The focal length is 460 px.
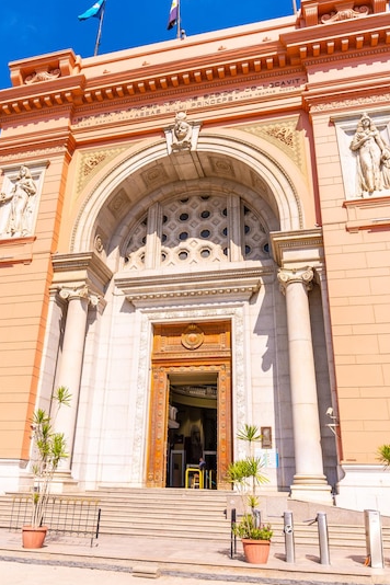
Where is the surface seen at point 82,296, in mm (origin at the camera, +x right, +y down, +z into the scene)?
(-3266, 112, 13291)

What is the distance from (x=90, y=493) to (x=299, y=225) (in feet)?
29.1

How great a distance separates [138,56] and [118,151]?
3.97 meters

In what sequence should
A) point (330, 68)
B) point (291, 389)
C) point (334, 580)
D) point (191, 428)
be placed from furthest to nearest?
point (191, 428) > point (330, 68) > point (291, 389) > point (334, 580)

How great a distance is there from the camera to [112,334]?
14.7 m

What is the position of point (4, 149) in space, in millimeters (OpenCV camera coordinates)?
(-6590, -4955, 15742)

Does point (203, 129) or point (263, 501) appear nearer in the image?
point (263, 501)

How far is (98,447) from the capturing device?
43.6 ft

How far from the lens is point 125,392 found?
1388 centimetres

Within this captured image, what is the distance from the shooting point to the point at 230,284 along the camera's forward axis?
13869mm

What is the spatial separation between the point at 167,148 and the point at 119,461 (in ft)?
31.7

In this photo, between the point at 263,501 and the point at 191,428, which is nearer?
the point at 263,501

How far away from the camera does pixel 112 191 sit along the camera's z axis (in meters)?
14.7

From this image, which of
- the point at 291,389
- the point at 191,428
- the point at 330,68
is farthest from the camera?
the point at 191,428

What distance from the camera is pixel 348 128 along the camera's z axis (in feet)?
42.3

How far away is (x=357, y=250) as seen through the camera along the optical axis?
11.5m

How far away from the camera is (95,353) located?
14.2 metres

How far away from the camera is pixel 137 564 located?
6320 mm

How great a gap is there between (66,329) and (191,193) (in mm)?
6439

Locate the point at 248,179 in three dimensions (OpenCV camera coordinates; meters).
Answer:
(1.69, -3.62, 14.71)

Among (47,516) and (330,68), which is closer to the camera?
(47,516)

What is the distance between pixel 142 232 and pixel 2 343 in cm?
602

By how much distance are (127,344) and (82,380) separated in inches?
69.9
